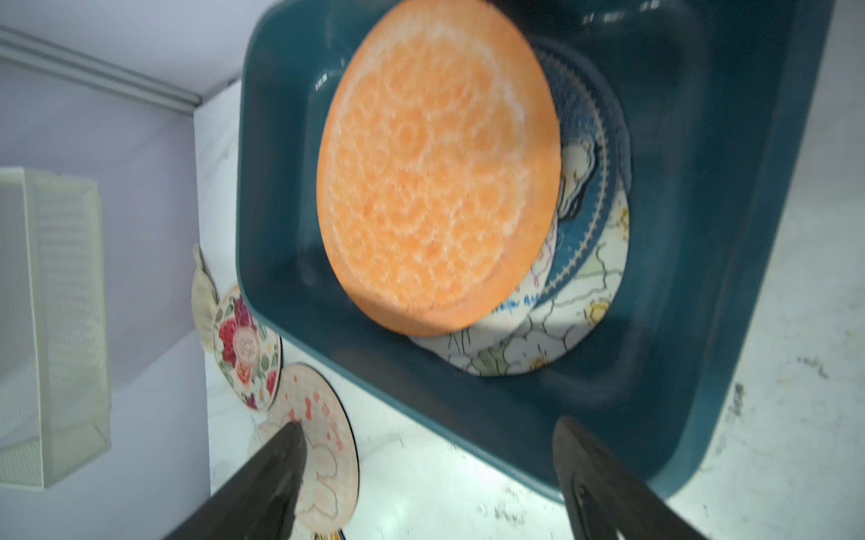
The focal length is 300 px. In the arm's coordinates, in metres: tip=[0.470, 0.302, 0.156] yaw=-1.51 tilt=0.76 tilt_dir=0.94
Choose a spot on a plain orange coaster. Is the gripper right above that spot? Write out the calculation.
Plain orange coaster: at (435, 163)
Going straight down, the gripper lands at: (543, 349)
Offset right in the image ≈ -0.062 m
Offset up in the image ≈ 0.113 m
Image right, in the arm's axes = (cos(yaw), sin(yaw)) = (cos(-1.51), sin(-1.51)) = (0.061, -0.998)
Image up, in the arm's axes = (-sin(yaw), cos(yaw)) = (0.998, 0.061)
Move = offset right · image right + offset up · image up = -0.062 · (0.061, -0.998) + 0.113 · (0.998, 0.061) = (0.109, 0.069) m
Goal = tip + move = (0.470, 0.302) + (0.109, 0.069) = (0.579, 0.371) m
Distance to move = √(0.109² + 0.069²) = 0.129 m
Lined up (within 0.02 m)? 0.129 ≥ 0.02, so no
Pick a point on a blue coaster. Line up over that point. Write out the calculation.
Blue coaster: at (585, 186)
Going straight down, the gripper lands at: (543, 349)
Offset right in the image ≈ 0.024 m
Offset up in the image ≈ 0.093 m
Image right, in the arm's axes = (cos(yaw), sin(yaw)) = (cos(-1.51), sin(-1.51)) = (0.061, -0.998)
Image up, in the arm's axes = (-sin(yaw), cos(yaw)) = (0.998, 0.061)
Move = offset right · image right + offset up · image up = 0.024 · (0.061, -0.998) + 0.093 · (0.998, 0.061) = (0.094, -0.018) m
Goal = tip + move = (0.470, 0.302) + (0.094, -0.018) = (0.564, 0.284) m
Distance to move = √(0.094² + (-0.018)²) = 0.096 m
Lined up before moving (within 0.02 m)? 0.096 ≥ 0.02, so no
